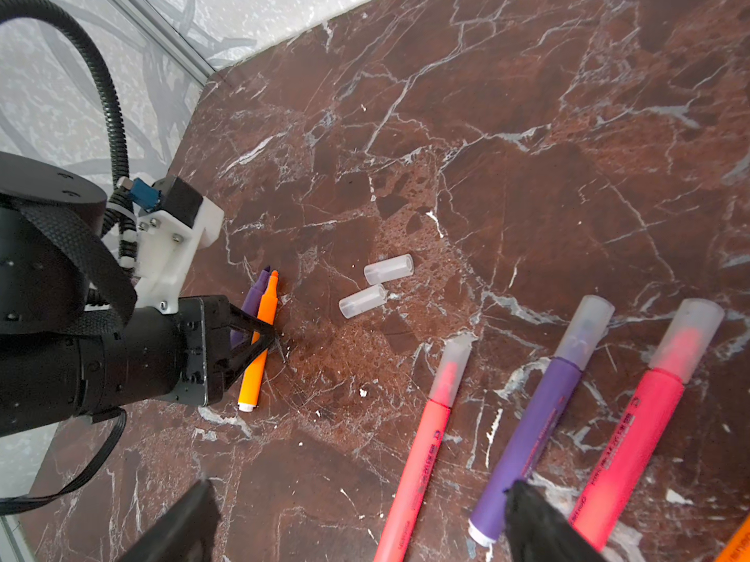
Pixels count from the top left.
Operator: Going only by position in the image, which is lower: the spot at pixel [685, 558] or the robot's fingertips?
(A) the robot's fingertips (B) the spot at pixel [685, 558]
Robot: B
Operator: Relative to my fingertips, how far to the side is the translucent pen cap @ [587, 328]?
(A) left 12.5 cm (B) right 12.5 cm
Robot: B
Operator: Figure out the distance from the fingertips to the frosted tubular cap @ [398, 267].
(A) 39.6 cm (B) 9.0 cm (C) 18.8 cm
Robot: C
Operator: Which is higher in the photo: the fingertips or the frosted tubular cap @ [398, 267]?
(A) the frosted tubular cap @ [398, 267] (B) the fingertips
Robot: A
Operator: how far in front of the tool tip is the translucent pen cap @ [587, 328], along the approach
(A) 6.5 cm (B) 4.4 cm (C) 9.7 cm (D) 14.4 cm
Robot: C
